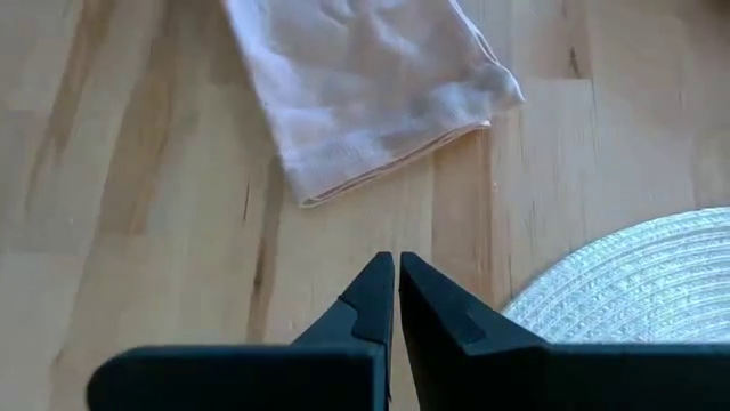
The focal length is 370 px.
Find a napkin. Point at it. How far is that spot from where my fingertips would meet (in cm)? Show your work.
Where the fingertips would meet: at (400, 269), depth ≈ 10.9 cm
Napkin: at (365, 79), depth ≈ 20.8 cm
Ahead = object depth - fingertip depth = 20.8 - 10.9 = 9.9 cm
Right of the fingertips ≈ -1.0 cm
Down from the fingertips ≈ -9.0 cm
Distance = √(ahead² + right² + down²) = √(9.9² + (-1.0)² + (-9.0)²) = 13.4 cm
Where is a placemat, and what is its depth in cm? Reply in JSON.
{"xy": [639, 284], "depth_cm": 17.3}
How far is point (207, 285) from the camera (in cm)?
18.2
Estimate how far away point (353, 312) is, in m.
0.069
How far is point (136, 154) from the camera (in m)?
0.202
